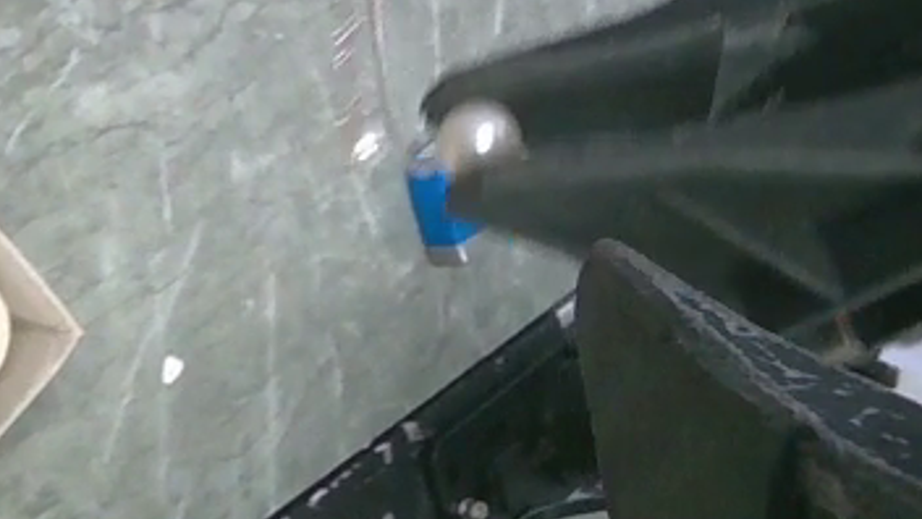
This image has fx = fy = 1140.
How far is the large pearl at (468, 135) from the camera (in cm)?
20.4
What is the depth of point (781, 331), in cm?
21.7
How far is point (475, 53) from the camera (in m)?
0.550
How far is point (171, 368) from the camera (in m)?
0.415
